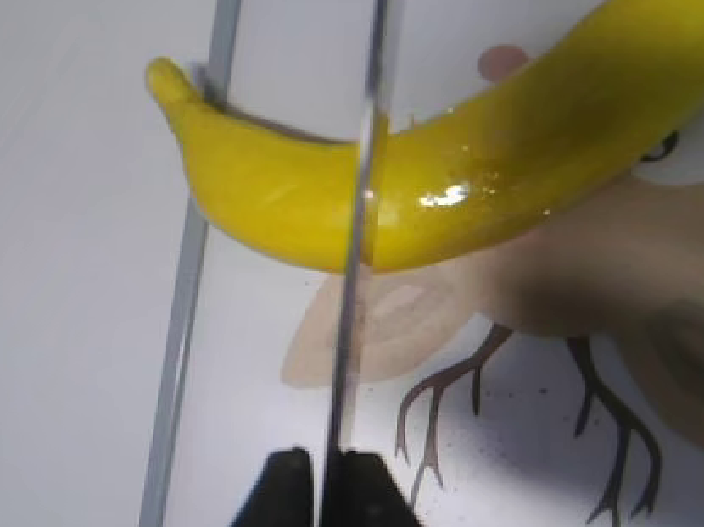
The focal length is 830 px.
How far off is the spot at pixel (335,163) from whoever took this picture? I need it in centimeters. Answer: 21.2 cm.
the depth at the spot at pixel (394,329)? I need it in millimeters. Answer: 235 mm.
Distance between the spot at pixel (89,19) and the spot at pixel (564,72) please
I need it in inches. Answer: 6.2 in.
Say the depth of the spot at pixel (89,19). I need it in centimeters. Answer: 27.0 cm.
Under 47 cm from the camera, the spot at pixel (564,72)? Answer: Yes.
